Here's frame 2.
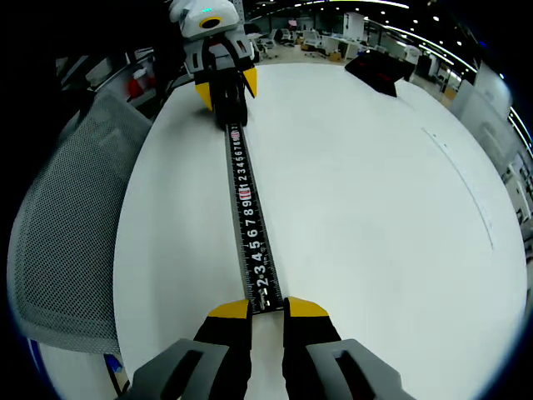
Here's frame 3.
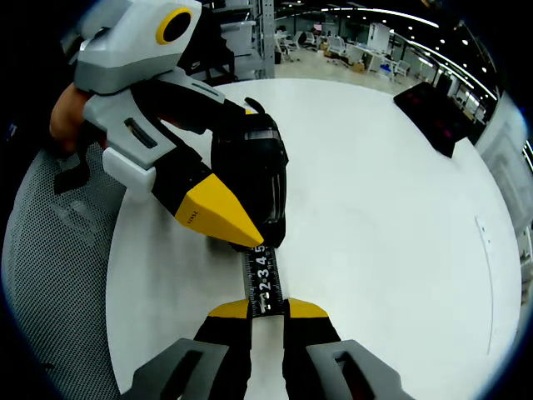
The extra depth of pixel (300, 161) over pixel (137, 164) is five inches.
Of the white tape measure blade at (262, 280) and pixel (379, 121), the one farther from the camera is pixel (379, 121).
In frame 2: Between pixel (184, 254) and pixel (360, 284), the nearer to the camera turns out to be pixel (360, 284).
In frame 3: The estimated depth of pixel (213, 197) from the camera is three inches.
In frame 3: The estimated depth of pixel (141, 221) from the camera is six inches.
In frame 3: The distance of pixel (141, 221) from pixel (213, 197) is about five inches.
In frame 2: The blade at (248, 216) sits six inches from the camera.
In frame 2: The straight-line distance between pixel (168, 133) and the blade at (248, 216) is nine inches.
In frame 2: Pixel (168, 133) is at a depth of ten inches.
